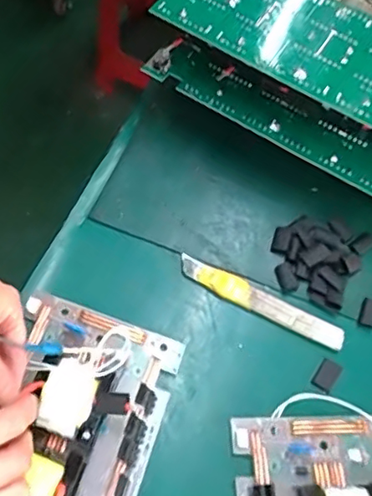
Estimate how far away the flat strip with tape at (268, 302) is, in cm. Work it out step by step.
Edge pixels: (180, 261), (343, 343)
True size ≈ 15.8 cm
Size in pixels = sqrt((343 - 180)^2 + (343 - 261)^2) = 182 px
Focal length ≈ 560 px
Distance from the camera = focal length * true size / size in pixels = 560 * 15.8 / 182 = 48.6 cm
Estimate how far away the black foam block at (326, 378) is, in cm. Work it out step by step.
Edge pixels: (334, 362), (318, 389)
True size ≈ 2.6 cm
Size in pixels = sqrt((334 - 318)^2 + (389 - 362)^2) = 31 px
Distance from the camera = focal length * true size / size in pixels = 560 * 2.6 / 31 = 47.0 cm
